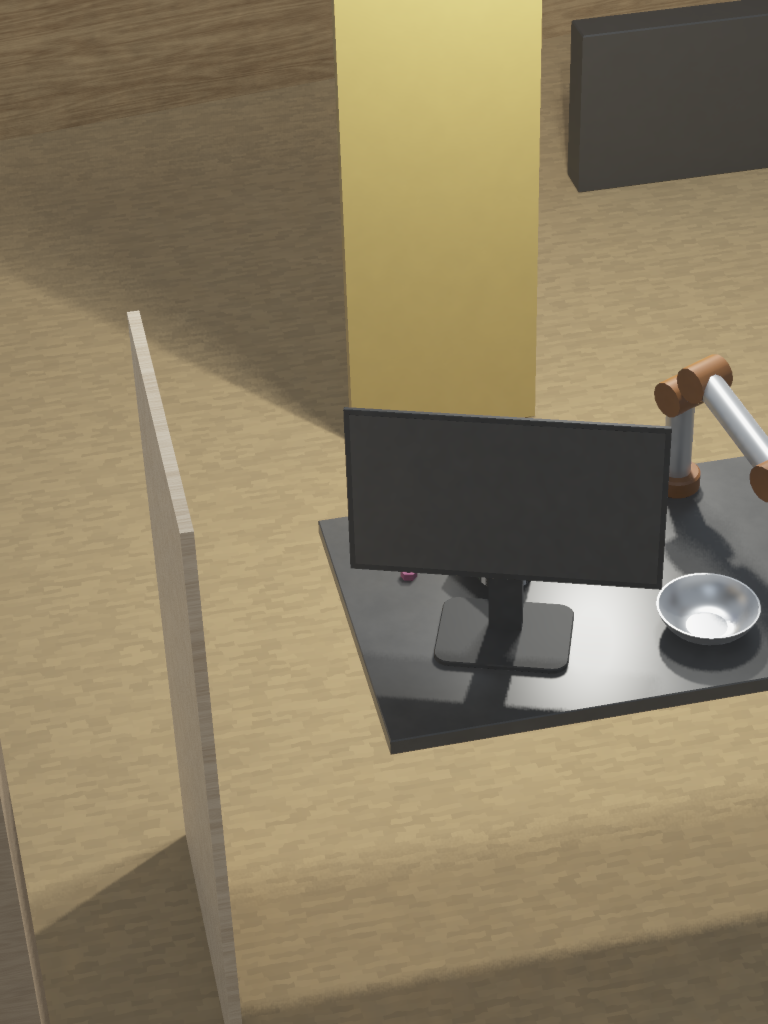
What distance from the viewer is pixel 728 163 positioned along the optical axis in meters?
6.386

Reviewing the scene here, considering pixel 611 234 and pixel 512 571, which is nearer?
pixel 512 571

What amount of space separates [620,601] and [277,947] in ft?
3.115

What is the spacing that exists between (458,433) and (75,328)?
102.64 inches

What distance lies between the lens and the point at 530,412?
213.42 inches

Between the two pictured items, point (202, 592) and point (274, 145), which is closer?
point (202, 592)

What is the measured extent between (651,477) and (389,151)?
1.732 m

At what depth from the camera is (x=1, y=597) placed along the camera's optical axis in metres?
4.918

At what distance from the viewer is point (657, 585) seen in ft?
11.587

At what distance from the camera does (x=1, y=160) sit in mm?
6595

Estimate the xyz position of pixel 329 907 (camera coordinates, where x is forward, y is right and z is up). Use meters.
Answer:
(4.145, -0.102, -0.741)

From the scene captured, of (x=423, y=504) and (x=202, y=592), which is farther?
(x=202, y=592)

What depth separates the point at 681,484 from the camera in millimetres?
3919

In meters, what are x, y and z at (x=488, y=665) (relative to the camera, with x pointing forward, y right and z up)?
(3.577, 0.169, -0.248)

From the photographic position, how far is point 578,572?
3.538 m

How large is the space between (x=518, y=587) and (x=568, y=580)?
8.7 cm

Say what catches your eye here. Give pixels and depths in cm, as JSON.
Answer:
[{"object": "bowl", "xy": [708, 608], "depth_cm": 368.3}]

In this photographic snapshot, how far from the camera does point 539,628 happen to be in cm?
364.6
